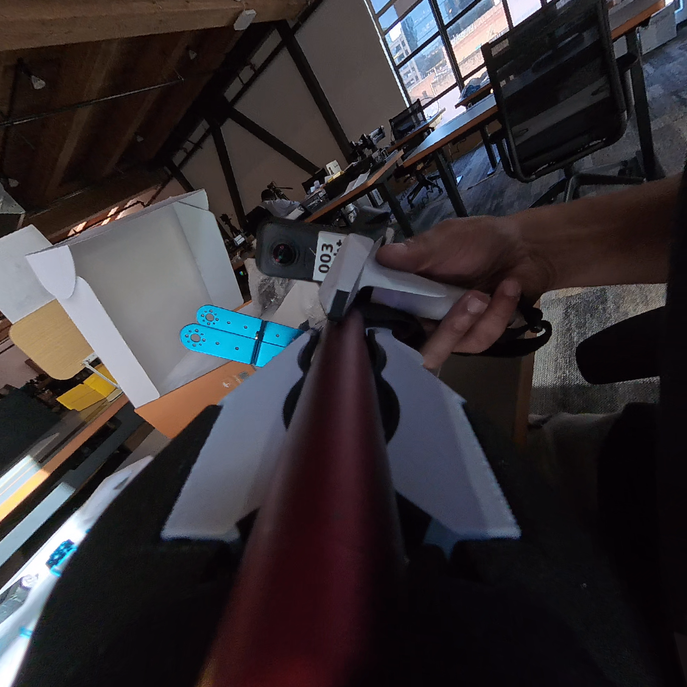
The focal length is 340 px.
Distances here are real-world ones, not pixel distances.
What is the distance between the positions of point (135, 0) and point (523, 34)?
333.1 cm

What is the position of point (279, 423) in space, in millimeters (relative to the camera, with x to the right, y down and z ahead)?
(-16, 21, 86)

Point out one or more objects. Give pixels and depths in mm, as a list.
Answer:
- dark red powered screwdriver (334, 466): 60 mm
- white open box (145, 277): 650 mm

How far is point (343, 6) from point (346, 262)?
22.134 feet

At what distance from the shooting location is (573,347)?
1.28 m

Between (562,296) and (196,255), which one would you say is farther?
(562,296)

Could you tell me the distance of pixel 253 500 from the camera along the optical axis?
0.07 m

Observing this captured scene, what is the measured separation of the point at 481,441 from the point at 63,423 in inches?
78.67

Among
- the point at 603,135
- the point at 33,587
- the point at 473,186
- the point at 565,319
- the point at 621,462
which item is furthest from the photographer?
the point at 473,186

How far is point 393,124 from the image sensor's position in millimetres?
4292

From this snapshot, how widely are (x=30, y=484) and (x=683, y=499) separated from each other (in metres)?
1.46

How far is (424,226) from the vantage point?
11.798ft

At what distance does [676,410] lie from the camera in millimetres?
155

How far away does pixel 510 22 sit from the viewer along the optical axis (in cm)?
467.5

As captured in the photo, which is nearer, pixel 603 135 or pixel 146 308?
pixel 146 308

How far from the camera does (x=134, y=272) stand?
0.62 m

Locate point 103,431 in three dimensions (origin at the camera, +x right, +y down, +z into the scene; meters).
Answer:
(-0.913, 0.339, 1.283)

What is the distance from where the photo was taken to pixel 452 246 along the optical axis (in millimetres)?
207
